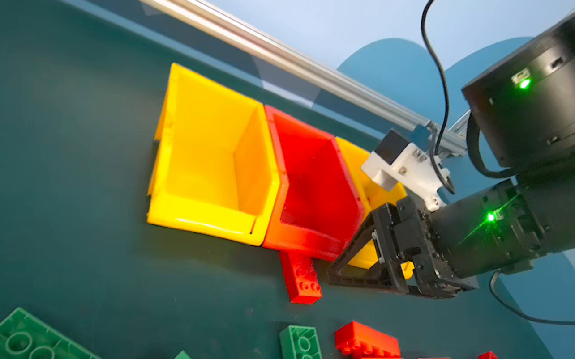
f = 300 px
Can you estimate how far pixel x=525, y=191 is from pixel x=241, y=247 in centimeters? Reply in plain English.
The Euclidean distance from pixel x=241, y=247 to pixel x=525, y=191 measures 24.3 cm.

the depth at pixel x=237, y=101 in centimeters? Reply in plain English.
Measured from the camera, pixel x=237, y=101 is 38.1 cm away.

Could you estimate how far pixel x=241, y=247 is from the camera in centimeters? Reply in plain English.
The estimated depth of pixel x=241, y=247 from the camera is 32.8 cm.

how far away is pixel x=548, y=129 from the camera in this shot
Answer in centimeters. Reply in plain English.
Along the camera's viewing axis, pixel x=548, y=129 is 18.8 cm out.

